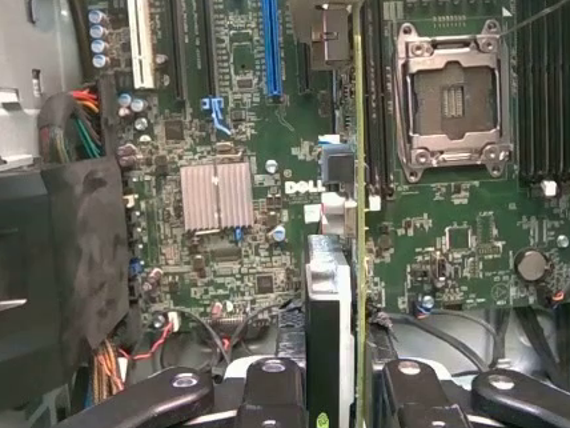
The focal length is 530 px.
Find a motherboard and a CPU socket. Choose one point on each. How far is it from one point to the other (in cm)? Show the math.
Motherboard: at (237, 112), depth ≈ 33.9 cm
CPU socket: at (450, 83), depth ≈ 34.2 cm
Offset in the image plane ≈ 14.0 cm
Depth offset = 34.2 - 33.9 = 0.3 cm
Distance = √(offset in the image plane² + depth offset²) = √(14.0² + 0.3²) = 14.0 cm
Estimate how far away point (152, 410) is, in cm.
8.8
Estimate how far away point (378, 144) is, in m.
0.342
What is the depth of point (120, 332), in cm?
31.9
